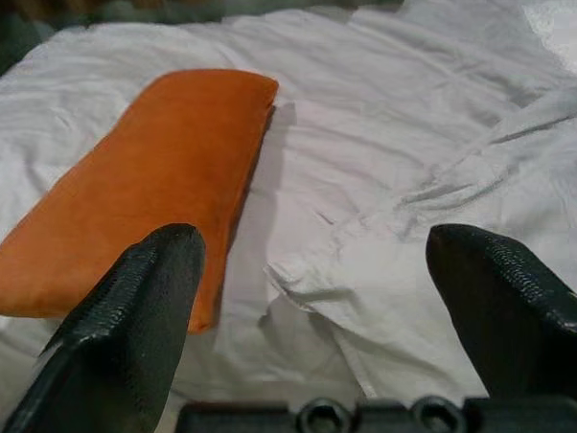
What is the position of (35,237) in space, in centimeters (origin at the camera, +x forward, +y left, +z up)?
(36.9, 23.9, -1.9)

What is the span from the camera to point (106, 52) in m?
0.97

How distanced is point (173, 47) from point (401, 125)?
2.106 ft

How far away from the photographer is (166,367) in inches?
2.99

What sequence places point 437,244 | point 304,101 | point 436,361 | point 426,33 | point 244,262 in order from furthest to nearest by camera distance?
1. point 426,33
2. point 304,101
3. point 244,262
4. point 436,361
5. point 437,244

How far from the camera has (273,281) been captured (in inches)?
14.76

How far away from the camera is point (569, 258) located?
358 mm

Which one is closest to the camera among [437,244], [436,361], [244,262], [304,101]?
[437,244]

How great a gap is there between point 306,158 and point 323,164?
32mm

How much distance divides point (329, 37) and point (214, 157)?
0.61 metres

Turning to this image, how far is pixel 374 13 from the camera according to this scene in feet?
3.13

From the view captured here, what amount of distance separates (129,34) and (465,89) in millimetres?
856

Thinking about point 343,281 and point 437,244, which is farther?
point 343,281

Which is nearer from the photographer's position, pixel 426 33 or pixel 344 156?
pixel 344 156

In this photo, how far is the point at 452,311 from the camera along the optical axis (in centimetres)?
9.3

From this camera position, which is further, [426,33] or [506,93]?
[426,33]

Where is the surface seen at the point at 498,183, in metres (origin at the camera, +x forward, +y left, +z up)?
(0.413, -0.226, 0.036)

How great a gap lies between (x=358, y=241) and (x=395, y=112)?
0.35m

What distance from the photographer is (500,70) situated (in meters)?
0.66

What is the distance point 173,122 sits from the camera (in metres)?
0.48

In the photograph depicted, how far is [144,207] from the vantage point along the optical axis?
37.2cm

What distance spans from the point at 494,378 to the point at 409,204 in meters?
0.35

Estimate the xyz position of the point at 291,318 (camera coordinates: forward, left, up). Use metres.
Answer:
(0.370, -0.003, -0.097)
